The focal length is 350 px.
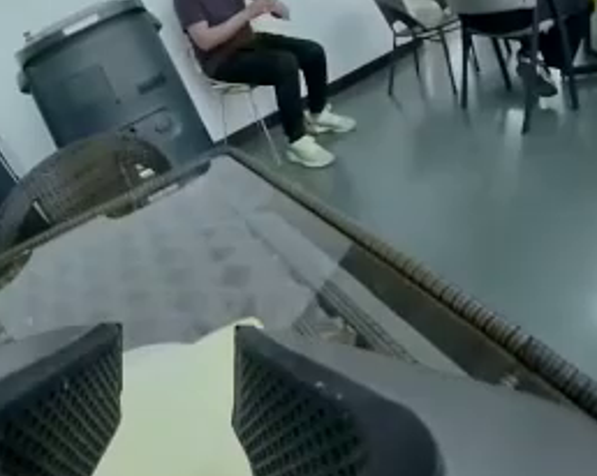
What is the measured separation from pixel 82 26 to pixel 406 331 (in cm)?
118.8

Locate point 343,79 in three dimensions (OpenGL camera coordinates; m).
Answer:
(0.383, 1.141, -2.492)

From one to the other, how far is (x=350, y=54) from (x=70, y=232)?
2.544m

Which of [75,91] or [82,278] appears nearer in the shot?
[82,278]

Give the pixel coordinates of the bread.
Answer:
(163, 458)

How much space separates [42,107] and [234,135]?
1.309 metres

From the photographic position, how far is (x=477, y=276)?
3.755 ft

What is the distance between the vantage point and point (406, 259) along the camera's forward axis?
0.265m

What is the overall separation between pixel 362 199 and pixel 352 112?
88.9 cm

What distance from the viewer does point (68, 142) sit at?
1.031 metres

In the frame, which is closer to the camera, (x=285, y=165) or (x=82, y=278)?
(x=82, y=278)

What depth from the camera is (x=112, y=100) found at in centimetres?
100.6

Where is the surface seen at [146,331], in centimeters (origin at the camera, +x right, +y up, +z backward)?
(-12.4, -8.6, -28.5)

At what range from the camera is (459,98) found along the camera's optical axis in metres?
1.928

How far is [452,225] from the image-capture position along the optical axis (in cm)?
131.9

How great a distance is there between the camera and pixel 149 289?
1.058 ft

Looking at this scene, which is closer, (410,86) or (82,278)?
(82,278)

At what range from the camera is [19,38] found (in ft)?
3.869
